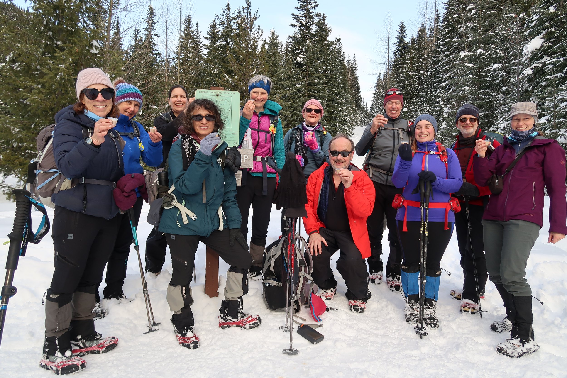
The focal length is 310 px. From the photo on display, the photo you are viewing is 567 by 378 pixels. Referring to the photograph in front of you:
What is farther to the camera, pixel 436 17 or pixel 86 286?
pixel 436 17

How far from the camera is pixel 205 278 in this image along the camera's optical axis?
440 cm

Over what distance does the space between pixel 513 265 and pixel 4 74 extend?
12659mm

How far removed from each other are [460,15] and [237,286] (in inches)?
1290

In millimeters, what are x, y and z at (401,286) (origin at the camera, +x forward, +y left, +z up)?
(4691, -1799, -1486)

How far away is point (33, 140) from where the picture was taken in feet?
29.9

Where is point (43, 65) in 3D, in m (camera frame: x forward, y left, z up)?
(9.45, 7.37, 3.80)

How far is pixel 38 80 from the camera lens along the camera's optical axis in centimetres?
887

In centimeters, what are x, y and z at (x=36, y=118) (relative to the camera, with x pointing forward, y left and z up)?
(943, 758, 215)

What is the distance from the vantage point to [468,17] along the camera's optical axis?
2625cm

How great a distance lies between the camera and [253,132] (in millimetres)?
4523

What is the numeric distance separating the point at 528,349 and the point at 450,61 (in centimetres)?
2992

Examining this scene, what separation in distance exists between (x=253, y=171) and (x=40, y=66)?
30.5 ft

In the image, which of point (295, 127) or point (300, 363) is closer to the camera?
point (300, 363)

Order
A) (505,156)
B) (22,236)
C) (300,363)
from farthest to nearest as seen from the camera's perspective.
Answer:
(505,156)
(300,363)
(22,236)

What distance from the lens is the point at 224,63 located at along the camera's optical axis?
24.5m

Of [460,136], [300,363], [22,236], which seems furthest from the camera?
[460,136]

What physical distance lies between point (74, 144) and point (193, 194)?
3.80ft

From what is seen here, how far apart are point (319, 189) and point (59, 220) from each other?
2.97 metres

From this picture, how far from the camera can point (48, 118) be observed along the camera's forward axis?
372 inches

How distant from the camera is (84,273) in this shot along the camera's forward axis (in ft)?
10.0

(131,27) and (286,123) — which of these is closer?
(131,27)

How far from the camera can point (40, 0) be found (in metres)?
9.77
